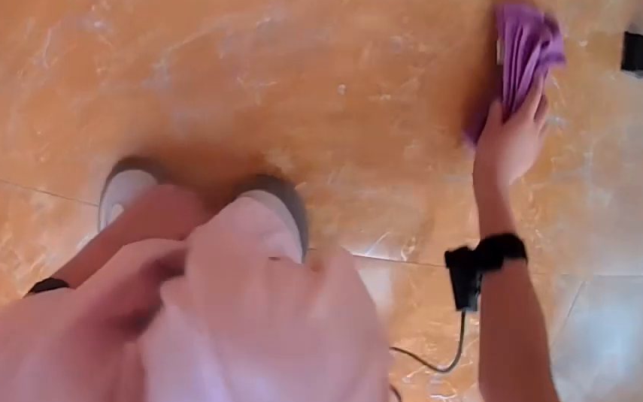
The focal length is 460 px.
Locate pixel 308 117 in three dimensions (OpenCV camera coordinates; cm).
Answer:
(-1.4, -9.5, 52.2)

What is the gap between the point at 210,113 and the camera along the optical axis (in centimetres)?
49.9

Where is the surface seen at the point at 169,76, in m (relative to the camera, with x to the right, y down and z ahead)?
(-0.166, -0.136, 0.478)

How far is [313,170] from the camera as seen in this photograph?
54.0cm

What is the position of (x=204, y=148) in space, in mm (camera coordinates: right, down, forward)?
(-131, -59, 508)

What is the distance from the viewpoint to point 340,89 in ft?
1.693

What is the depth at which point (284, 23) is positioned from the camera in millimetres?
481

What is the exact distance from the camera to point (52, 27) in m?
0.440

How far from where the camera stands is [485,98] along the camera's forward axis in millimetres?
548

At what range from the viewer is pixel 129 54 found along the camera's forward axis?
46.4 centimetres

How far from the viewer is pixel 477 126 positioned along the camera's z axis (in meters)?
0.560

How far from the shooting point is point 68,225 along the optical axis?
20.53 inches
